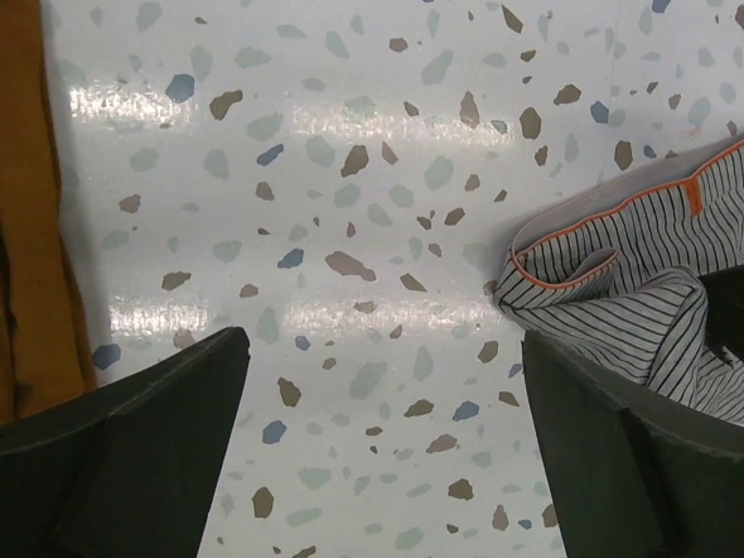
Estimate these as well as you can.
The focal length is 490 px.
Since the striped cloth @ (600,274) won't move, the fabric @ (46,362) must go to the right in the image to meet it.
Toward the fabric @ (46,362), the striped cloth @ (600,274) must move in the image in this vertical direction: down.
